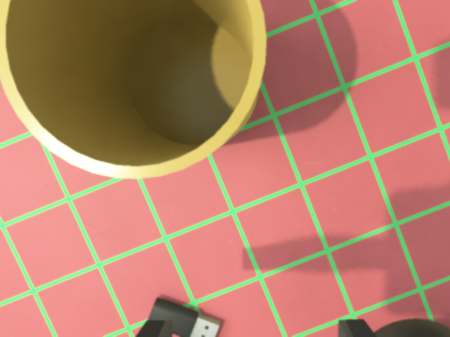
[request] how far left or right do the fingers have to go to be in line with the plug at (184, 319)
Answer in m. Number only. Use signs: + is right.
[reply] -0.03
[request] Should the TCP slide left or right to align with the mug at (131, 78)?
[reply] left
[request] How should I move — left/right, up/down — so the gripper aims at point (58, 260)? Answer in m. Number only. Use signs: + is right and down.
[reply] -0.10, +0.00
